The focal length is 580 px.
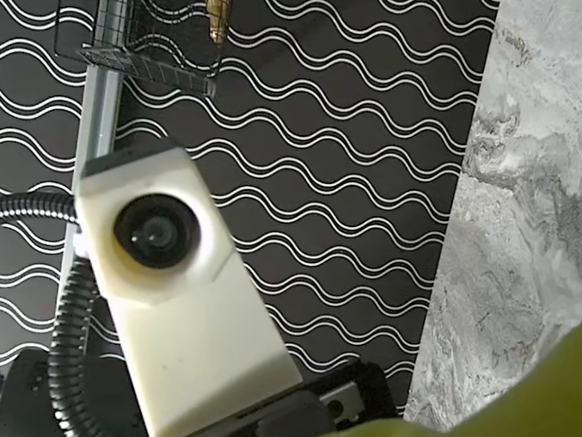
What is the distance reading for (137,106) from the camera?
666 millimetres

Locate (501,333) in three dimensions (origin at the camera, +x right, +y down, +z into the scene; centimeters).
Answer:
(18.9, 9.6, 48.8)

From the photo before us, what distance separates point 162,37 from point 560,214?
443 mm

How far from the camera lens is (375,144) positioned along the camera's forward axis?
2.314ft

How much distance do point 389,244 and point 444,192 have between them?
3.66 inches

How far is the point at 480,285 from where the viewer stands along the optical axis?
0.547 m

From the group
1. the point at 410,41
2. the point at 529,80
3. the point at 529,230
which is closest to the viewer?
the point at 529,230

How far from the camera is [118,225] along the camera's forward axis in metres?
0.155

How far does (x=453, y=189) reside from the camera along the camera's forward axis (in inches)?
28.42

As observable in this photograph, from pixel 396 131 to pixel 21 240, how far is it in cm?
42.8

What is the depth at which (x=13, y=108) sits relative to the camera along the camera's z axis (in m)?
0.647

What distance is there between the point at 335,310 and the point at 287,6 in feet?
1.077

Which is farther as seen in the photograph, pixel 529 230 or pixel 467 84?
pixel 467 84

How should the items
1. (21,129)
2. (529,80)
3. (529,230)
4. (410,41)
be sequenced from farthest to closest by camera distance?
(410,41)
(21,129)
(529,80)
(529,230)

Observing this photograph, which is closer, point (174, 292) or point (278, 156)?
point (174, 292)

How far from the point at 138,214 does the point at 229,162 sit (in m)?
0.530

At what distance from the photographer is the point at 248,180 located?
0.687 metres

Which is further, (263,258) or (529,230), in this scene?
(263,258)

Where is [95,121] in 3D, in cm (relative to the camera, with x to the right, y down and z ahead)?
(-19.0, -8.5, 63.5)

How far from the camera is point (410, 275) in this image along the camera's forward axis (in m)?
0.723

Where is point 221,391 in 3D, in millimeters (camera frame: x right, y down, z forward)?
(-19, 47, 165)

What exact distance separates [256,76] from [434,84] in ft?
0.695

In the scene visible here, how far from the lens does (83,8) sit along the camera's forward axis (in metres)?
0.649
